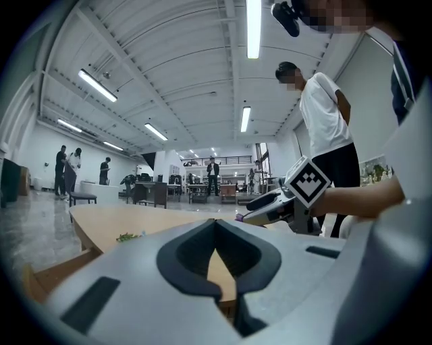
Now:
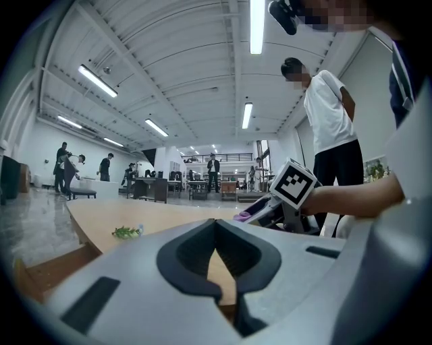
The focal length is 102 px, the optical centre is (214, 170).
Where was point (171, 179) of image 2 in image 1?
[170, 183]
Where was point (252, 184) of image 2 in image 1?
[252, 186]
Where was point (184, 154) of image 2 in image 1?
[184, 157]
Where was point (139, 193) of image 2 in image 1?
[139, 197]
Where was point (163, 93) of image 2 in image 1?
[162, 98]
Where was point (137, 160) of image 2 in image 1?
[137, 163]
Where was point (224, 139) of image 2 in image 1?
[223, 143]
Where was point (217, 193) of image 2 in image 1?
[216, 196]
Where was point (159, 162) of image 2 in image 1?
[159, 166]
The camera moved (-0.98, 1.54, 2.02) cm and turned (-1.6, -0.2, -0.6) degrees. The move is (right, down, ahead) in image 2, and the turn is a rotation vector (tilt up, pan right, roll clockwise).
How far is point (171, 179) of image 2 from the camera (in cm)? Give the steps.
Match in image 1: (170, 183)
Lens distortion: small
With the camera's turn undone = (170, 183) rotated by (1.6, 0.2, 0.6) degrees = (170, 180)
Disparity in x = 170 − 171 = -1 px, too small to triangulate
Depth ≈ 437.9 cm
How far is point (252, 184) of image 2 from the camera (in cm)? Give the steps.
Match in image 1: (252, 186)
Lens distortion: small
With the camera's turn undone = (252, 186) rotated by (1.6, 0.2, 0.6) degrees = (252, 184)
Disparity in x = 252 − 252 = 0 px, too small to triangulate
Depth ≈ 442.6 cm
